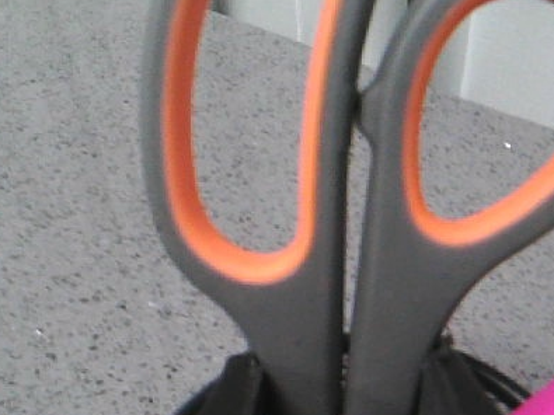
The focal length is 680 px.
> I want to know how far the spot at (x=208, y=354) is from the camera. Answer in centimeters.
26.6
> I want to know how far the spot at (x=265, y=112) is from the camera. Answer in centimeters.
39.0
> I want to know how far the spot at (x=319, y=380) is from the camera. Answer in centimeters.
11.3
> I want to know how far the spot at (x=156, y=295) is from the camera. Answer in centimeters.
29.0
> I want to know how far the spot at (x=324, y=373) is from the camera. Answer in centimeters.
11.3
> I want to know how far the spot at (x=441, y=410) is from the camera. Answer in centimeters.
9.0
